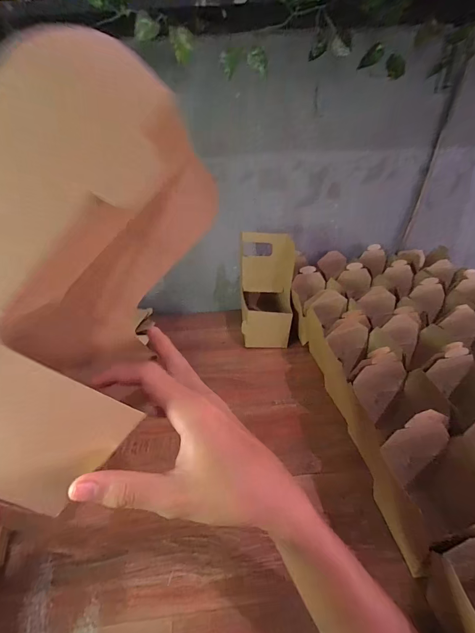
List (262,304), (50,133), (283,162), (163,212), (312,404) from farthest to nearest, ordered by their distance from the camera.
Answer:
(262,304) > (283,162) > (312,404) > (163,212) > (50,133)

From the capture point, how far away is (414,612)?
0.32m

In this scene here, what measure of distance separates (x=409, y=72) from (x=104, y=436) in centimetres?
77.2

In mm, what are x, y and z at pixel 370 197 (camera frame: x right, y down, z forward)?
(319, -285, 747)

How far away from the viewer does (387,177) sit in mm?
722

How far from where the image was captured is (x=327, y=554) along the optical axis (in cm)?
20.1

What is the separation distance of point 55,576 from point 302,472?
0.32 meters

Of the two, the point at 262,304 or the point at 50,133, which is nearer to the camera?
the point at 50,133

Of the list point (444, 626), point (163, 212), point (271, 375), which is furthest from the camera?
point (271, 375)

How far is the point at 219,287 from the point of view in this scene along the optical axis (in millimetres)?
803

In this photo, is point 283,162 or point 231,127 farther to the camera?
point 283,162

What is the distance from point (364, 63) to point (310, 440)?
0.61 meters

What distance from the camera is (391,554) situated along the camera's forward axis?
0.36 meters

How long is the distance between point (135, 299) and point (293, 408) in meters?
0.38

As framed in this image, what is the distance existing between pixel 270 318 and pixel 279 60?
470 millimetres

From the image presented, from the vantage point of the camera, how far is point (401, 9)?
1.432 feet

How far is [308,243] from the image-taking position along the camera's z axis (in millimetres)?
780

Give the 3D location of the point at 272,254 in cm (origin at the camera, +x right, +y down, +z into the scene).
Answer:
(7.6, -13.4, 67.1)

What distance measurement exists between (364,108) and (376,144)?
83mm

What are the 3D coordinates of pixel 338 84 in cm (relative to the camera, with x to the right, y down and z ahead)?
(19.1, -44.0, 58.9)

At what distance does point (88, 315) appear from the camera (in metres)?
0.24

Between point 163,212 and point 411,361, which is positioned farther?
point 411,361

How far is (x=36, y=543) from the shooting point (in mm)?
376
